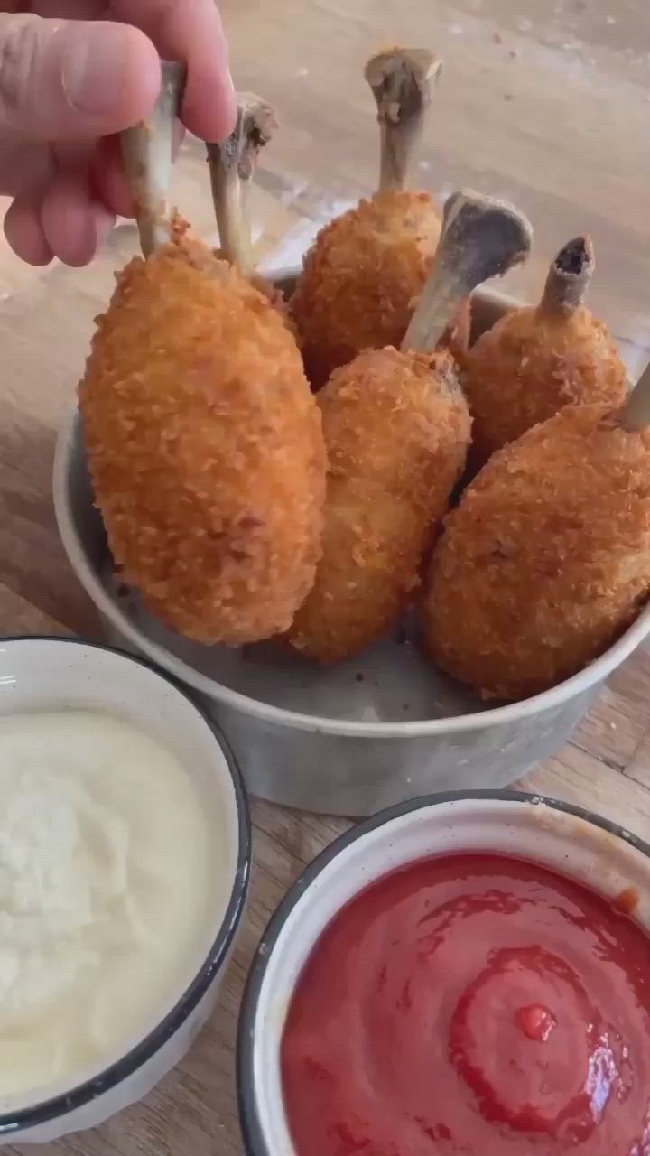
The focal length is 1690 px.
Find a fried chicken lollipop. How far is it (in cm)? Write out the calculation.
Pixel: (200, 426)
Edge pixels: (168, 66), (237, 644)
Size in the image = √((237 − 168)² + (644 − 66)²) = 582 px
Physical size ≈ 12.0 cm
Depth = focal length × physical size ÷ size in the image = 1690 × 12.0 ÷ 582 = 34.8 cm
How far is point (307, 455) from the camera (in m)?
0.354
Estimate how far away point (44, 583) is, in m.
0.418
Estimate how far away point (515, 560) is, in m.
0.362
